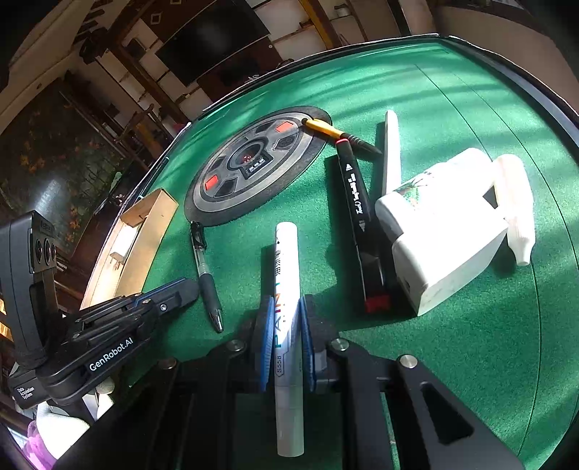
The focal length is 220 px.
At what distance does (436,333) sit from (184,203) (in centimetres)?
33.2

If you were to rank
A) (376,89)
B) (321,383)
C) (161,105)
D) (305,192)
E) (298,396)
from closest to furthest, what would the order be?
(321,383) < (298,396) < (305,192) < (376,89) < (161,105)

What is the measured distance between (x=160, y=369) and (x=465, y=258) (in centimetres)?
11.5

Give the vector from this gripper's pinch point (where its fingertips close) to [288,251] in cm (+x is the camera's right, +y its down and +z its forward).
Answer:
(0.0, -3.2, 0.6)

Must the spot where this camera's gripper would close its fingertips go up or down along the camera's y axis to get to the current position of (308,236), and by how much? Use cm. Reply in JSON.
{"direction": "up", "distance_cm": 4.1}

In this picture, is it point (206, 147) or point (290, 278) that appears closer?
point (290, 278)

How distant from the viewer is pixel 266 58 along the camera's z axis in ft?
5.746

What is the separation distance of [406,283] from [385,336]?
0.108ft

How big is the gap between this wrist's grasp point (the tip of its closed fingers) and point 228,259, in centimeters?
8.0

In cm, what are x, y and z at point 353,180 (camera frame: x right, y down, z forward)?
(4.5, -4.3, 14.3)

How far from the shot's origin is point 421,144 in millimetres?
150

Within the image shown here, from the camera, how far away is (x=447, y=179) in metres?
0.090

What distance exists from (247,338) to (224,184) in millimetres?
217

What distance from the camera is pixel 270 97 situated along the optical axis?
0.403m

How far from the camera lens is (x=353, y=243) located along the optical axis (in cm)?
13.8

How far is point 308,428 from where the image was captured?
88 millimetres

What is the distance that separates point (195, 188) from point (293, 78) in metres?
0.371

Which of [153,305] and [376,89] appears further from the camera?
[376,89]

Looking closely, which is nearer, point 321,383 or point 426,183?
point 321,383

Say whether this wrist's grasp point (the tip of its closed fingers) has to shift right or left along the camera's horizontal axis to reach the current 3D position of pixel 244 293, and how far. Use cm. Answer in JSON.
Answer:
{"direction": "left", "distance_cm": 3.3}

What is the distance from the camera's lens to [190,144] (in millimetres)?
505

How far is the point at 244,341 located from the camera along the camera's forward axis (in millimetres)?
80

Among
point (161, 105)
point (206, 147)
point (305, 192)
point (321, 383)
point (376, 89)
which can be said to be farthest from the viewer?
point (161, 105)

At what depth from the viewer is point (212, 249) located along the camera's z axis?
20.5cm

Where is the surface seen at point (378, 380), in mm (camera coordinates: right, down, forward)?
(31, 47, 62)

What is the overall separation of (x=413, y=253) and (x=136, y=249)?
0.287 meters

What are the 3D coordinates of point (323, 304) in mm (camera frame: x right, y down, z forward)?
(21, 36, 126)
